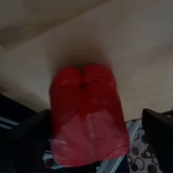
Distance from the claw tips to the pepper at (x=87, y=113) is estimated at 2 cm.
